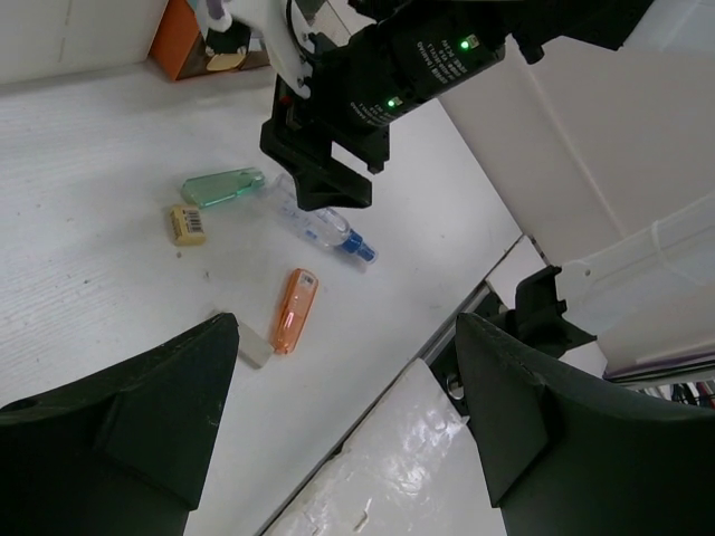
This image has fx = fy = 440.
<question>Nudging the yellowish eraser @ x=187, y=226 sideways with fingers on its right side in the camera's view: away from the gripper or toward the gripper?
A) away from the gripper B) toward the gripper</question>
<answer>A) away from the gripper</answer>
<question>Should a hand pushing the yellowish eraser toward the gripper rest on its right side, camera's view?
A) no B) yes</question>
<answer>A) no</answer>
